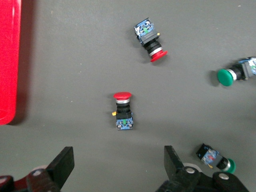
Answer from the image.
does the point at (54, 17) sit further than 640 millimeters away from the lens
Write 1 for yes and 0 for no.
0
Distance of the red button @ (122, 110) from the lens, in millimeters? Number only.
323
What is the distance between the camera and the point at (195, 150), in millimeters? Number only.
372
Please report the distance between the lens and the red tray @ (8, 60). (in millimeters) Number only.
325
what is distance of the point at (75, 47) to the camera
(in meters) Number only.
0.325
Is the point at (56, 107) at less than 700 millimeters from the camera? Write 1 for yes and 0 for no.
1
